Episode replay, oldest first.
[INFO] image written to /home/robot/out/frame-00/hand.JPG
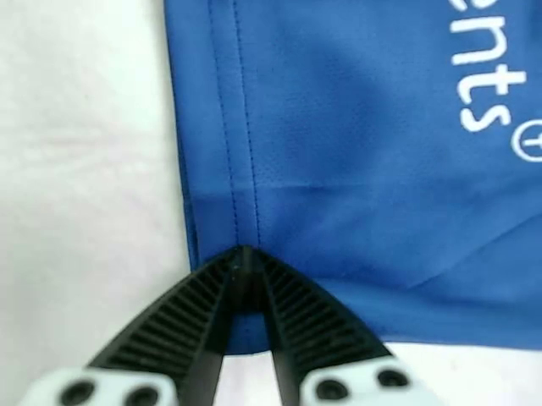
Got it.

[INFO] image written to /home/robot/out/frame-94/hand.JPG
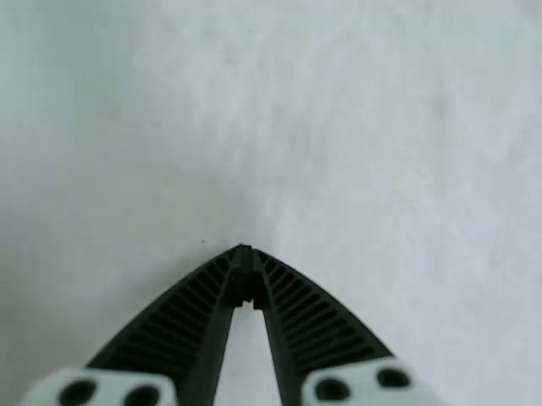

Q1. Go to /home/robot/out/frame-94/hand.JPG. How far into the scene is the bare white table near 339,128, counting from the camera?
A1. 5.0 in

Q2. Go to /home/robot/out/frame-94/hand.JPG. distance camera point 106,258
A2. 5.4 in

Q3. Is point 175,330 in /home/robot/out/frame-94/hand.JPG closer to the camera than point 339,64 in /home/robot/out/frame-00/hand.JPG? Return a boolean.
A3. true

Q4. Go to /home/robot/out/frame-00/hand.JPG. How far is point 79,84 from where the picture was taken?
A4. 4.8 in

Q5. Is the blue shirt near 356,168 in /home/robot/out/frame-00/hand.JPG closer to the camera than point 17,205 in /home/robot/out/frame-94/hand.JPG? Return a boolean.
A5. true

